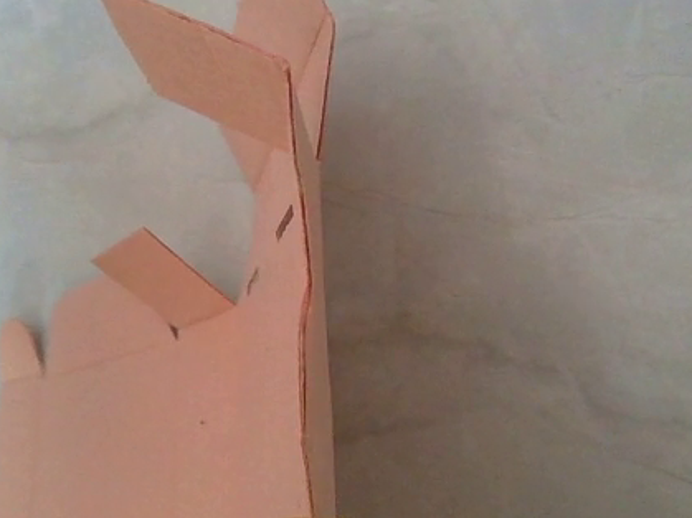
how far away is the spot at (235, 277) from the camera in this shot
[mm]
about 257 mm
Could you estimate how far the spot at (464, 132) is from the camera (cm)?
about 21.7 cm
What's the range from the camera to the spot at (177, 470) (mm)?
about 246 mm
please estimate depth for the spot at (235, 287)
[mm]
about 256 mm
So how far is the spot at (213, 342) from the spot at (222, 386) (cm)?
about 1.9 cm
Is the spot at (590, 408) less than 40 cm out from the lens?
yes
